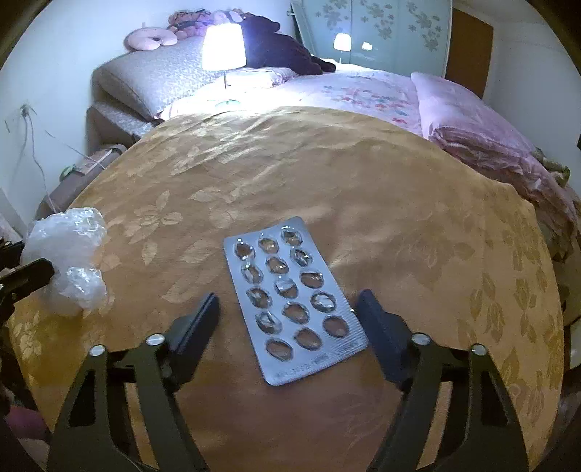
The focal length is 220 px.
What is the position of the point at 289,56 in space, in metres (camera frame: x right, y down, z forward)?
(0.007, -1.174, 1.089)

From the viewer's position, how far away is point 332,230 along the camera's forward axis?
15.1cm

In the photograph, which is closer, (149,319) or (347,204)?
(149,319)

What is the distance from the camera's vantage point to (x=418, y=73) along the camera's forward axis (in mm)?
1223

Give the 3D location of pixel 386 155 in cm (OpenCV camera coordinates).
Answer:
(10.6, -9.0, 21.2)

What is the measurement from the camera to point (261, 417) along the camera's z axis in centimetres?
8.2

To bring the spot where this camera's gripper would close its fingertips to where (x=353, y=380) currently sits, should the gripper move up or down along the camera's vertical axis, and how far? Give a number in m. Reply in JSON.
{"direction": "down", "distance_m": 0.034}

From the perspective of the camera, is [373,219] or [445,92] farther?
[445,92]

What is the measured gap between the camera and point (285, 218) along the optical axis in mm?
157

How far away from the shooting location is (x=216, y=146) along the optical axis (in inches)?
8.88

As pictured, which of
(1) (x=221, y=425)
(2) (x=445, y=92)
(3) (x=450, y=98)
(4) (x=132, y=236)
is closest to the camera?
(1) (x=221, y=425)

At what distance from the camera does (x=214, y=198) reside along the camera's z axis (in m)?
0.173

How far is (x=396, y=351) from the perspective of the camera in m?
0.066

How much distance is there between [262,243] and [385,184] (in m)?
0.121

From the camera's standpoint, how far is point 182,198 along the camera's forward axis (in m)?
0.174

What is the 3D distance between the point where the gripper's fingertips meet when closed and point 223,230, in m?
0.068

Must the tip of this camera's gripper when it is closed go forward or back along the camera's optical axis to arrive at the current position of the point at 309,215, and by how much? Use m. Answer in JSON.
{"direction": "forward", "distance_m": 0.030}

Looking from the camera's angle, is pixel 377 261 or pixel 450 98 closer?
pixel 377 261

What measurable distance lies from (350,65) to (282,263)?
7.570ft

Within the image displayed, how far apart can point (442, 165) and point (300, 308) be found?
234 millimetres

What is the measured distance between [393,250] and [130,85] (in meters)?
1.172

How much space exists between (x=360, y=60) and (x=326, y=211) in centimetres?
358.3

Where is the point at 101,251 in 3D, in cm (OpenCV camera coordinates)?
(-16.0, 1.0, 14.2)

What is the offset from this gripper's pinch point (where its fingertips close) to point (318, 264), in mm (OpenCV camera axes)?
(17, -21, 3)

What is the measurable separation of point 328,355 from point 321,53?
3738 millimetres

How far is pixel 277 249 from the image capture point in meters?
0.139

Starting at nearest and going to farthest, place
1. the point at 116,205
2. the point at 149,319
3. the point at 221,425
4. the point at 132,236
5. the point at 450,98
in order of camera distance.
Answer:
the point at 221,425, the point at 149,319, the point at 132,236, the point at 116,205, the point at 450,98
